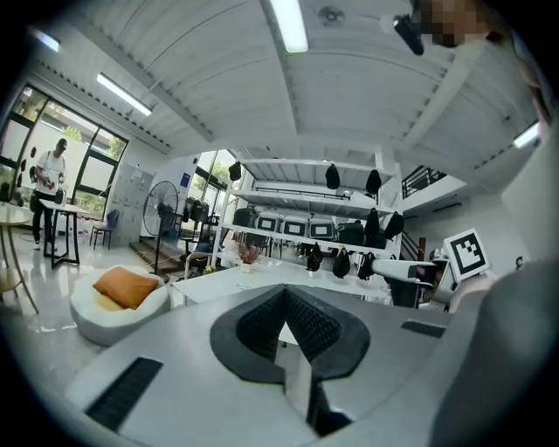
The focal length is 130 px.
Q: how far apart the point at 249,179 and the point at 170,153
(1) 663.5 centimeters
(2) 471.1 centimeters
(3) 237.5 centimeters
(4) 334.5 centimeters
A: (4) 334.5 centimeters
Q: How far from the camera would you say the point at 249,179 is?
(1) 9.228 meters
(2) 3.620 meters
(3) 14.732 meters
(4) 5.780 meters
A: (4) 5.780 meters
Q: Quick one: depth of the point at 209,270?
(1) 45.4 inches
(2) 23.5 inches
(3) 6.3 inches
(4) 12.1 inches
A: (1) 45.4 inches
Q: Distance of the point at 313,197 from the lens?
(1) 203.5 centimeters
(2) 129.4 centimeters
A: (2) 129.4 centimeters
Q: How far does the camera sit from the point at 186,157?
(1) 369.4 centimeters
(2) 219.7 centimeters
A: (1) 369.4 centimeters
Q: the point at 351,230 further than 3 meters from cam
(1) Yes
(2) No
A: (2) No
